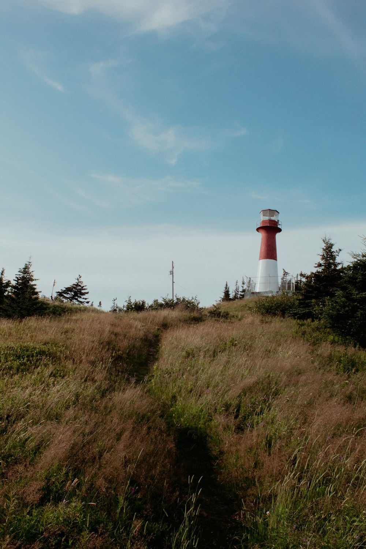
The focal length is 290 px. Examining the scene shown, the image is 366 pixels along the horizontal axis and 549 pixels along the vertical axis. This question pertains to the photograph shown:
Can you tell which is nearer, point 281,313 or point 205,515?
point 205,515

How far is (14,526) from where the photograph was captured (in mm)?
2898

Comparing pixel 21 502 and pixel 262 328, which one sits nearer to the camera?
pixel 21 502

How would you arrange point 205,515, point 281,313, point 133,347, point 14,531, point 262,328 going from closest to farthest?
point 14,531, point 205,515, point 133,347, point 262,328, point 281,313

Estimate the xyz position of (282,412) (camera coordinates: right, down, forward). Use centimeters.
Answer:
(194, 268, 567)

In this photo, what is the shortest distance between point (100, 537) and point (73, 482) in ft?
2.36

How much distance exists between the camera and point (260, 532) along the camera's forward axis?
3.32 m

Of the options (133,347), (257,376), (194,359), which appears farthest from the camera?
(133,347)

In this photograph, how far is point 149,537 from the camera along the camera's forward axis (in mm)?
3047

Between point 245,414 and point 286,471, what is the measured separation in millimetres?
1763

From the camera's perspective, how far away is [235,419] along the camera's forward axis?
231 inches

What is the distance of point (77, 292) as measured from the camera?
166ft

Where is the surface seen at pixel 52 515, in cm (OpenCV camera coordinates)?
(-136, 252, 304)

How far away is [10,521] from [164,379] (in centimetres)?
516

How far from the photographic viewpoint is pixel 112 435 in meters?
4.49

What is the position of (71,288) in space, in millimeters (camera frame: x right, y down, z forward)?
(-19408, 2446, 50562)

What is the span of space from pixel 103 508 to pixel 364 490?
3245mm

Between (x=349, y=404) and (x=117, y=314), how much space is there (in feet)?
50.8

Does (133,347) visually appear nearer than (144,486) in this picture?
No

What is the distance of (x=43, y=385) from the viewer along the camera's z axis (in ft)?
19.0

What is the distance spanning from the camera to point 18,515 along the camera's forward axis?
3014mm

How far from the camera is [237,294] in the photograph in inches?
2244

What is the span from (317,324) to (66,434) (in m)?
14.9
